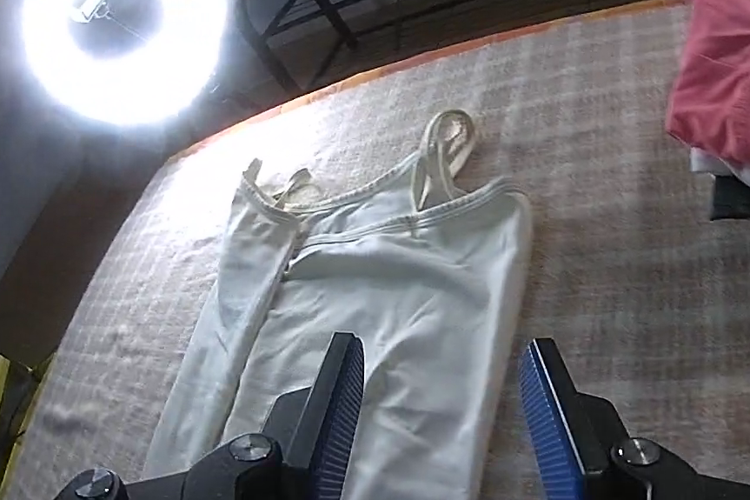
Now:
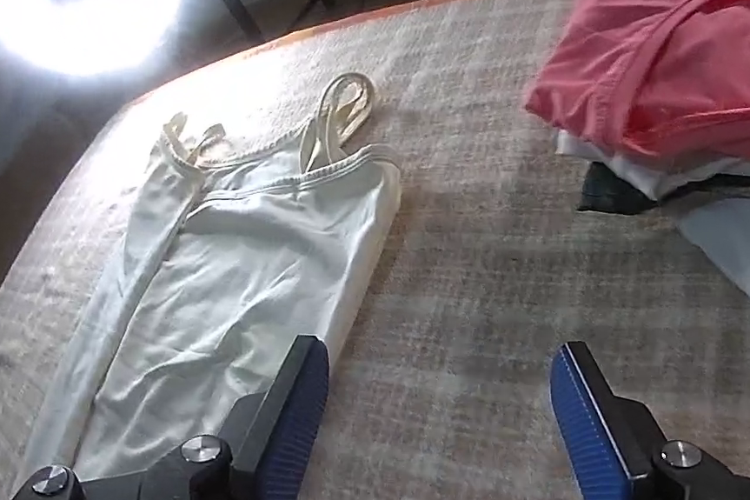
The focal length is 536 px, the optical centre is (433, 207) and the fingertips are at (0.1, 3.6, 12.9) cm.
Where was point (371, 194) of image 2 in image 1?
[504, 225]
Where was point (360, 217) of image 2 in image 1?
[495, 248]
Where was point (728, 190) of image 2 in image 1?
out of view
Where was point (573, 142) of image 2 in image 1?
[707, 159]
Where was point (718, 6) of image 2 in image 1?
out of view
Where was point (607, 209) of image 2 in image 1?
[741, 216]
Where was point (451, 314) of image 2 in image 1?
[609, 327]
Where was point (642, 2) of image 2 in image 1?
[746, 30]
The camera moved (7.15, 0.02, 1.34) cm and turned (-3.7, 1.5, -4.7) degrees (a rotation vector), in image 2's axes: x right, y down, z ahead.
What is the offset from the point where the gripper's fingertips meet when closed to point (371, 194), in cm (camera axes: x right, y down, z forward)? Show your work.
Same point in image 1: (504, 225)
Lens distortion: small
Without the rotation = (504, 225) rotated by (3.7, -1.5, 4.7) degrees = (489, 196)
Shift in x = 489 - 371 = 118 px
Pixels from centre = 489 - 433 = 56 px
Depth = (focal length · move right - pixels from centre · move ahead) / shift = (536 · 7.15 - 56 · 1.34) / 118 = (3832.4 - 75.04) / 118 = 3757.36 / 118 = 31.8 cm
Right of the camera = (x - centre x) · depth / focal length = (371 - 433) · 31.8 / 536 = -3.7 cm
Down from the camera = (y - centre y) · depth / focal length = (194 - 207) · 31.8 / 536 = -0.8 cm
Offset = (right, down, depth) - fingertips = (-3.7, -0.8, 31.8) - (0.1, 3.6, 12.9) = (-3.8, -4.4, 18.9) cm
Between the fingers? no
